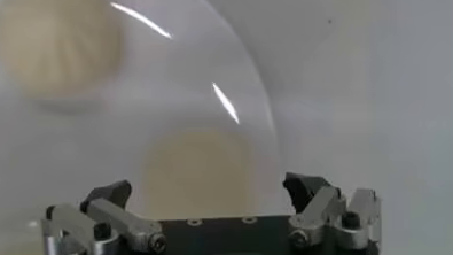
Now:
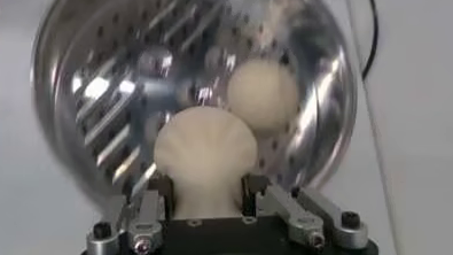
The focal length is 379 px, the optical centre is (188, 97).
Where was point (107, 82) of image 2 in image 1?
out of view
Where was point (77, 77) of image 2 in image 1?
out of view
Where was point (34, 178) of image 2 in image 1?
out of view
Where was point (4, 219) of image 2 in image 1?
out of view
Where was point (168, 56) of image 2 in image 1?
out of view
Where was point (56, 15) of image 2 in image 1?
out of view
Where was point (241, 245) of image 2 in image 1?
on the gripper
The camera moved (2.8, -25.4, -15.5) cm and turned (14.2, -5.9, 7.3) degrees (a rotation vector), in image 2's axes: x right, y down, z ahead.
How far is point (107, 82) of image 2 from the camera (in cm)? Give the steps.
In image 1: out of view, so can't triangulate
Depth ≈ 40.0 cm
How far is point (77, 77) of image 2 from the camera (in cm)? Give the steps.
In image 1: out of view, so can't triangulate
Depth ≈ 39.4 cm
